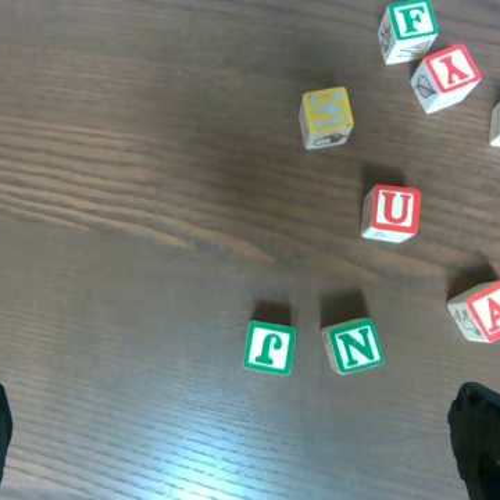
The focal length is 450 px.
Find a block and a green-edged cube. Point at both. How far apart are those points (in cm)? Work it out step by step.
Block: pixel (409, 25), depth ≈ 31.8 cm
Green-edged cube: pixel (270, 349), depth ≈ 28.6 cm
Difference across the image ≈ 24.5 cm
Depth difference = 31.8 − 28.6 = 3.2 cm
Total distance = √(difference across the image² + depth difference²) = √(24.5² + 3.2²) = 24.7 cm
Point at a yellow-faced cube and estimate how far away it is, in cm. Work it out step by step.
Pixel: (325, 110)
Edges: (321, 91), (330, 144)
Size in pixels = √((330 − 321)² + (144 − 91)²) = 54 px
Real size ≈ 3.7 cm
Distance from the camera = focal length × real size ÷ size in pixels = 450 × 3.7 ÷ 54 = 30.8 cm
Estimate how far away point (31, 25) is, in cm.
37.2
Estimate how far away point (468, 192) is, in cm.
32.5
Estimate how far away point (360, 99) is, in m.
0.342
